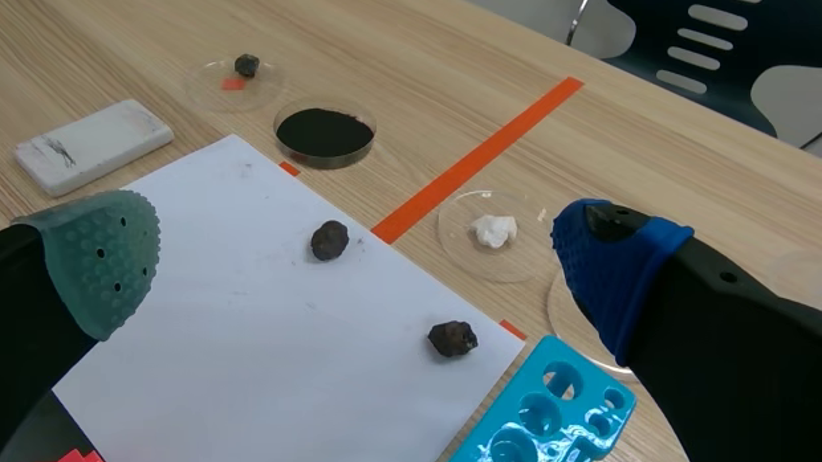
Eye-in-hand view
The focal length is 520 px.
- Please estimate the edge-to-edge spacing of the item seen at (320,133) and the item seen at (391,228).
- 6 centimeters
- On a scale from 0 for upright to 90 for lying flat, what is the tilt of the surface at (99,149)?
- 88°
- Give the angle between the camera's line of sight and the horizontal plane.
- 49°
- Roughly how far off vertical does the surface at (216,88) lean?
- 89°
